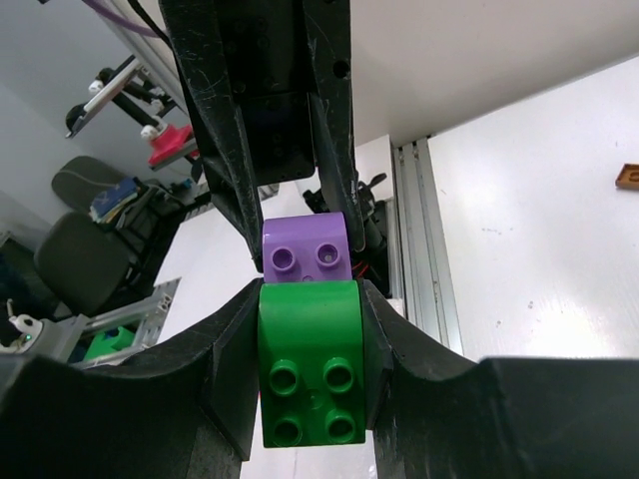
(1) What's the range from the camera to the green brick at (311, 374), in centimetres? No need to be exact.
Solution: 12 cm
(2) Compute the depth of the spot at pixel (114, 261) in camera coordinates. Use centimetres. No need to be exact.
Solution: 199 cm
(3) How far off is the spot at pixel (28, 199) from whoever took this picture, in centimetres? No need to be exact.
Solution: 234 cm
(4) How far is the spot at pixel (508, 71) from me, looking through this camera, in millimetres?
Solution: 689 mm
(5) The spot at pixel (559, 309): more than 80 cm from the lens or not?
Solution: no
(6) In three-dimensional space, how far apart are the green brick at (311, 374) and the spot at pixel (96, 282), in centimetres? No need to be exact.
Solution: 209 cm
